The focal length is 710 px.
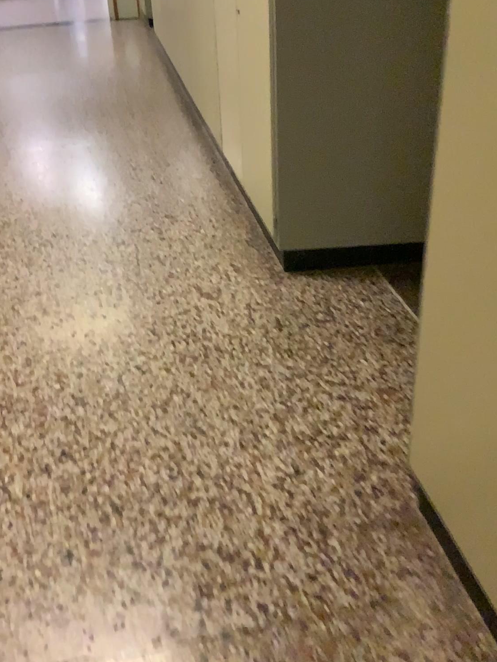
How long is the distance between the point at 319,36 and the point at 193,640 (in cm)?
198

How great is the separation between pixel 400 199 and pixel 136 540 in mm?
1732

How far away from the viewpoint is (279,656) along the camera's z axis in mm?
1506

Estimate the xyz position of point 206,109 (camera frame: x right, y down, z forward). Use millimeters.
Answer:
(-270, -1426, 4501)

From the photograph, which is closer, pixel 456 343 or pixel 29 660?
pixel 456 343

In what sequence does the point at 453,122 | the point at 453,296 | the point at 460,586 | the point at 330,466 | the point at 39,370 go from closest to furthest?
the point at 453,122 < the point at 453,296 < the point at 460,586 < the point at 330,466 < the point at 39,370

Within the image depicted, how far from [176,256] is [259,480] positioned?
1.43 metres

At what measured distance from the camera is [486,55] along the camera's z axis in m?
1.10

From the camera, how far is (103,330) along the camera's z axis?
2.62m

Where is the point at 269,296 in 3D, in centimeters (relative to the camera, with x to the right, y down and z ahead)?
(8, -14, 278)

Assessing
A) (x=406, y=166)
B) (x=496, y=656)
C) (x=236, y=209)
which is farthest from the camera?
(x=236, y=209)

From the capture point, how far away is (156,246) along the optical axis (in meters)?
3.21

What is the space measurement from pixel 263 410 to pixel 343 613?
73cm

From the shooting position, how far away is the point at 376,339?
2.49 metres

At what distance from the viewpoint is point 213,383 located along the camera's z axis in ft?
7.61

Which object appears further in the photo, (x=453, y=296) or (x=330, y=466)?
(x=330, y=466)

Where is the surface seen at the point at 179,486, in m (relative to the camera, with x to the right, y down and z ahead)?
(-0.19, 0.42, 1.93)

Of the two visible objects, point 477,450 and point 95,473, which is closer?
point 477,450

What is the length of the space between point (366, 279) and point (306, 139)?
0.62 metres

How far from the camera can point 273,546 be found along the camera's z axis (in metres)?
1.75

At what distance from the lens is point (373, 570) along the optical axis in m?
1.68

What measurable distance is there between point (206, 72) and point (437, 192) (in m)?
3.23

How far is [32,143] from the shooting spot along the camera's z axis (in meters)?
4.65
